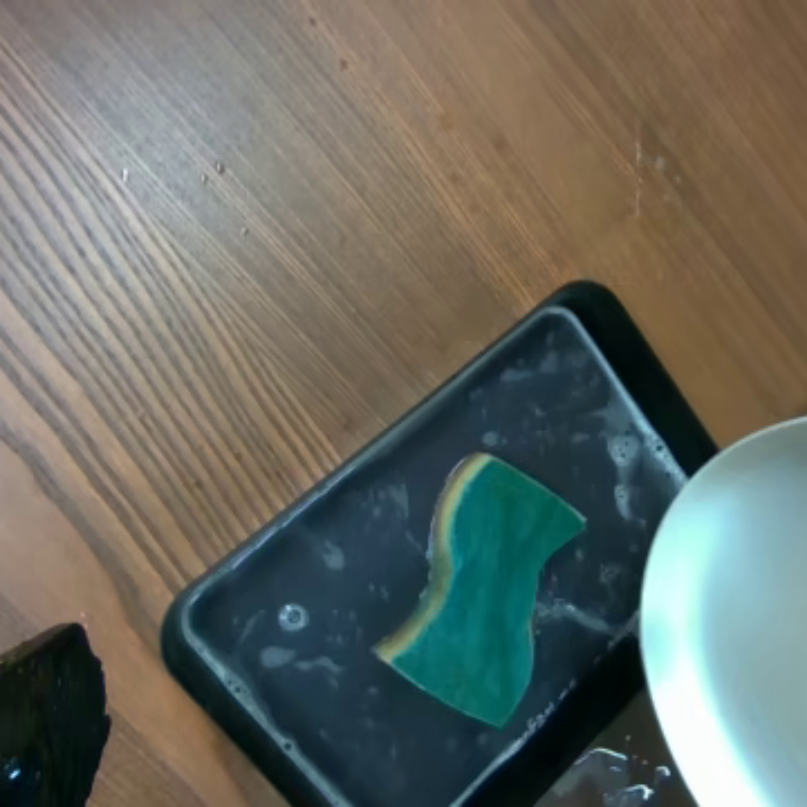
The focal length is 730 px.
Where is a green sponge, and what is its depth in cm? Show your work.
Pixel: (460, 646)
Edge pixels: (438, 697), (530, 480)
Size in pixels = sqrt((530 - 438)^2 + (697 - 480)^2) = 236 px
Actual size: about 11.5 cm
Distance from the camera = focal length * actual size / size in pixels = 730 * 11.5 / 236 = 35.6 cm
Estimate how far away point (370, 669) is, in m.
0.354
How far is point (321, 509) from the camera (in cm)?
35.1
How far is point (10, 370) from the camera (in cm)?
31.4
